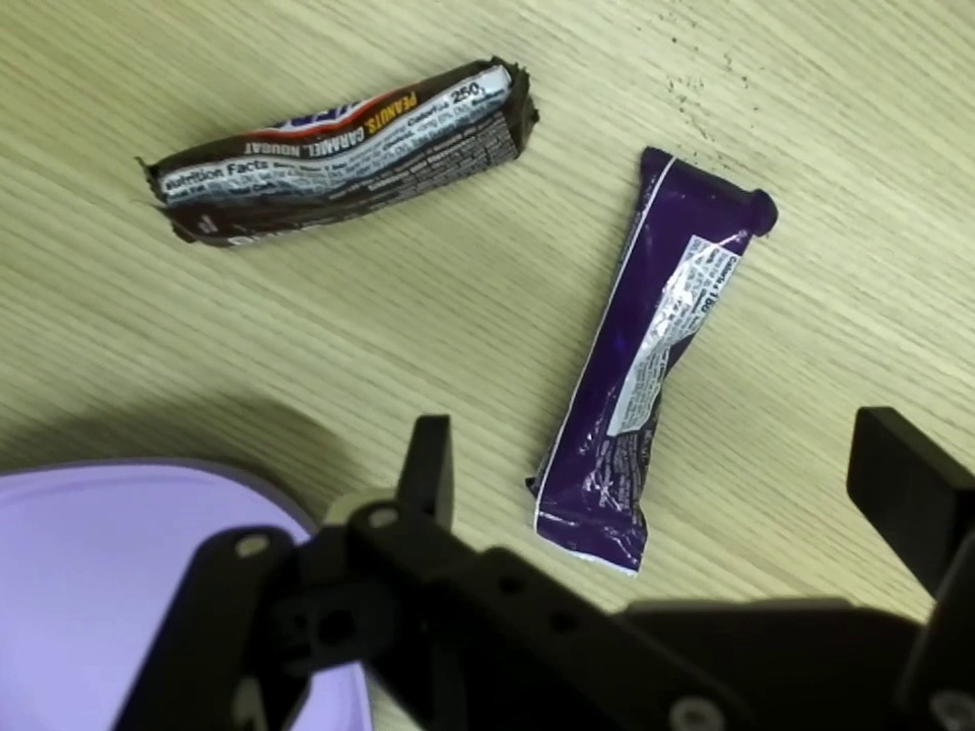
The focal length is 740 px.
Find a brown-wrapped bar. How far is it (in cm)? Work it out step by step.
Position in the image: (343, 153)
Endpoints: (165, 215), (534, 103)
Size in pixels = sqrt((534 - 165)^2 + (215 - 103)^2) = 386 px
Real size ≈ 12.1 cm
Distance from the camera = focal length * real size / size in pixels = 740 * 12.1 / 386 = 23.2 cm
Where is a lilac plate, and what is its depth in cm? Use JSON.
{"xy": [59, 580], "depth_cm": 29.8}
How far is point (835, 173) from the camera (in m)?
0.25
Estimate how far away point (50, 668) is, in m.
0.31
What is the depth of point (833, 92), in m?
0.24
